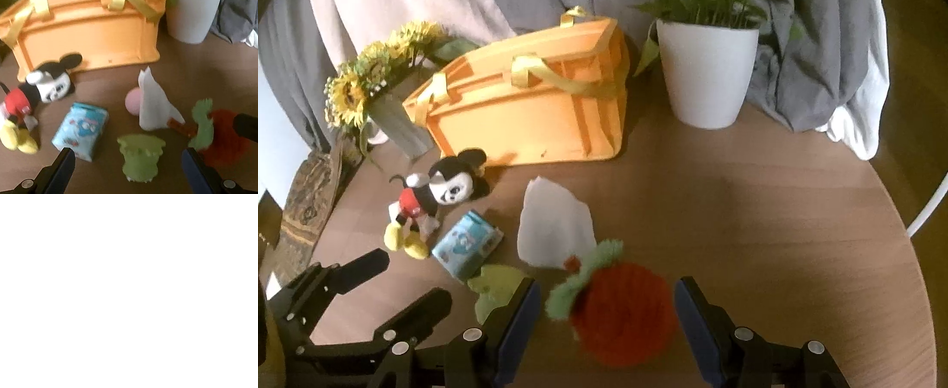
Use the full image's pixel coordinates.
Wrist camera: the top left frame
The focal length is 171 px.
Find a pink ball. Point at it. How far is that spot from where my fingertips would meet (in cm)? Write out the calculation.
Where the fingertips would meet: at (127, 149), depth ≈ 13.1 cm
Pink ball: at (133, 102), depth ≈ 22.4 cm
Ahead = object depth - fingertip depth = 22.4 - 13.1 = 9.3 cm
Right of the fingertips ≈ 0.7 cm
Down from the fingertips ≈ -3.8 cm
Total distance = sqrt(ahead^2 + right^2 + down^2) = sqrt(9.3^2 + 0.7^2 + (-3.8)^2) = 10.1 cm
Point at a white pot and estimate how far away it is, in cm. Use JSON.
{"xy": [191, 11], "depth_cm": 31.1}
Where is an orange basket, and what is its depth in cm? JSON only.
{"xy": [86, 33], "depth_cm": 25.2}
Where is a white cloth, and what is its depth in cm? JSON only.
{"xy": [155, 105], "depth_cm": 21.8}
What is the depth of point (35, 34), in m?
0.23
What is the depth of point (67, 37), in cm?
24.9
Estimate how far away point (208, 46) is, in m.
0.38
